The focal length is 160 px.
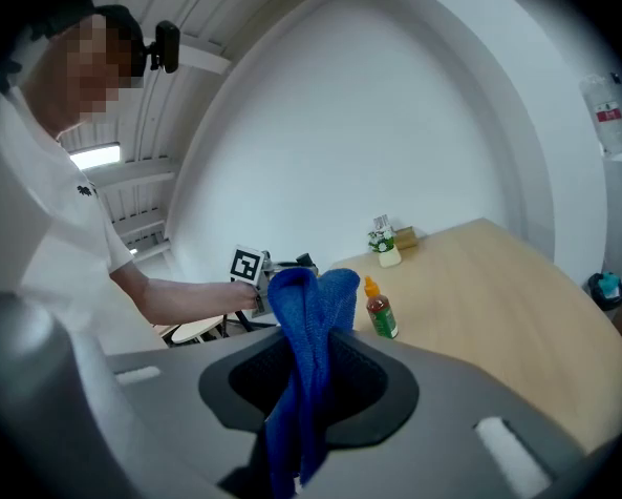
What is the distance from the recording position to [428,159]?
0.651 meters

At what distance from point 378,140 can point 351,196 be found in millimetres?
365

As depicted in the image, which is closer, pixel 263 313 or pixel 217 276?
pixel 263 313

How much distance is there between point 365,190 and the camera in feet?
2.906

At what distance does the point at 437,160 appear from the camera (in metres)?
0.627

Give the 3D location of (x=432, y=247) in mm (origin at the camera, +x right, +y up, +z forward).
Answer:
(579, 10, 647)

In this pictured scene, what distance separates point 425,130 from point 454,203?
1.351 ft

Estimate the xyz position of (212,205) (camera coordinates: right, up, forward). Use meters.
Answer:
(-1.233, 0.552, 1.756)

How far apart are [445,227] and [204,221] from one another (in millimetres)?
2633

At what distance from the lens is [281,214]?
1.266 metres

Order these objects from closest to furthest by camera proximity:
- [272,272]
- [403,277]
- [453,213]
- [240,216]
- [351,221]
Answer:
[272,272], [403,277], [453,213], [351,221], [240,216]

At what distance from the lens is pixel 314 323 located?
3.78 inches

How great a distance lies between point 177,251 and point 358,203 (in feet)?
14.283

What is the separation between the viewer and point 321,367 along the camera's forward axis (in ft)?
0.287

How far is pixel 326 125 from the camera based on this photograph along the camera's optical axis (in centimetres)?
83.5

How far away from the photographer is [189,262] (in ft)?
9.981

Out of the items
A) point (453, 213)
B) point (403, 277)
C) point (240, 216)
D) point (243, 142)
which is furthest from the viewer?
point (240, 216)

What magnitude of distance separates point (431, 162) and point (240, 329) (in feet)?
10.578

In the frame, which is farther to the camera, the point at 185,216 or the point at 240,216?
the point at 185,216

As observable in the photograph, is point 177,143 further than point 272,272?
Yes

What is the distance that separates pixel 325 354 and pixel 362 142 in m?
1.013

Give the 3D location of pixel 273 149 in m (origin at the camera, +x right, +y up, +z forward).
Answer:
(-0.288, 0.763, 1.077)

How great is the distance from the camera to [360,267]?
0.865m
